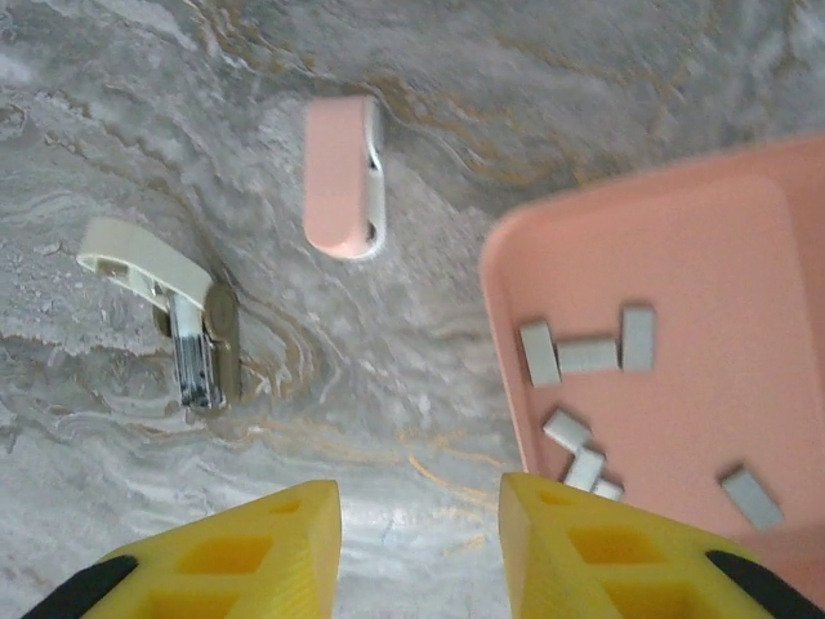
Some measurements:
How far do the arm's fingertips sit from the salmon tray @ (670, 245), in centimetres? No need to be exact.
17cm.

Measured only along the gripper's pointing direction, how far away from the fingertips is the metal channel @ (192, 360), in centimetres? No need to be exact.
13cm.

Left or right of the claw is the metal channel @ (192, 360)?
Left.

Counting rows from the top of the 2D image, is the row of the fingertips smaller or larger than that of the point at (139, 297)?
Larger.

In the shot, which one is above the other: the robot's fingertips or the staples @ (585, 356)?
The staples @ (585, 356).

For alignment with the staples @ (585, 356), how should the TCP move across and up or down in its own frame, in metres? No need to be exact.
Right: 0.07m; down: 0.04m.

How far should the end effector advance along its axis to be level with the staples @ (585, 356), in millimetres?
116mm.

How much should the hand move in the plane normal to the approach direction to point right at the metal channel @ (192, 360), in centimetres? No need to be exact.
Left: 10cm; down: 5cm.

